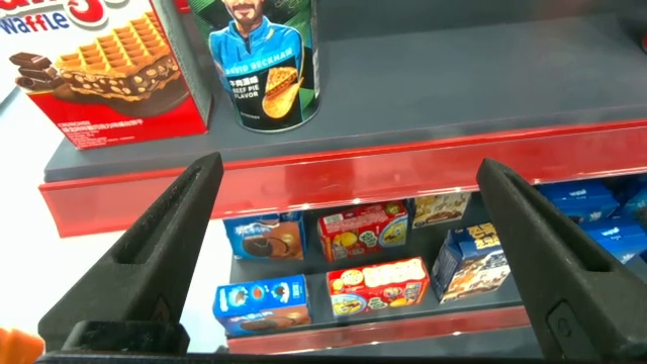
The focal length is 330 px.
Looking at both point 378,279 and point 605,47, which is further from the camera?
point 378,279

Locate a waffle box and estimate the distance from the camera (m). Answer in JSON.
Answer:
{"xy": [101, 66], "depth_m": 0.191}

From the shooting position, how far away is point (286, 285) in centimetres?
48.6

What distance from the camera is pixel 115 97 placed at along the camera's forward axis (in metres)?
0.208

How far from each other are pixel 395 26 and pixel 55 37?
26.3 centimetres

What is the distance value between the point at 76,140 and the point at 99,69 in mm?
66

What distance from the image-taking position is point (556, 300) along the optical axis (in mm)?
82

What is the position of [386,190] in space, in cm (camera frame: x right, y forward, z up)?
(4.4, 23.2, -0.3)

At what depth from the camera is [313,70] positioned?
219mm

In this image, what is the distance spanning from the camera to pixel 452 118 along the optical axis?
228 millimetres

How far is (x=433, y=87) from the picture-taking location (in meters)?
0.253

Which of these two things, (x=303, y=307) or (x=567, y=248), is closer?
(x=567, y=248)

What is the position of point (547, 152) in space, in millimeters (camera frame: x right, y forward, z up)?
(153, 225, 24)

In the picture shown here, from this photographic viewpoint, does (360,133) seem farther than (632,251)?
No

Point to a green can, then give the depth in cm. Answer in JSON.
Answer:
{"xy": [265, 61], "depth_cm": 19.8}

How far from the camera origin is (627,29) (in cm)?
29.5

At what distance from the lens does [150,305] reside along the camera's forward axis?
76 millimetres

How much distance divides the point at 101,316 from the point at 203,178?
5.1cm

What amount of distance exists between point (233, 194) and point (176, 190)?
12.8cm
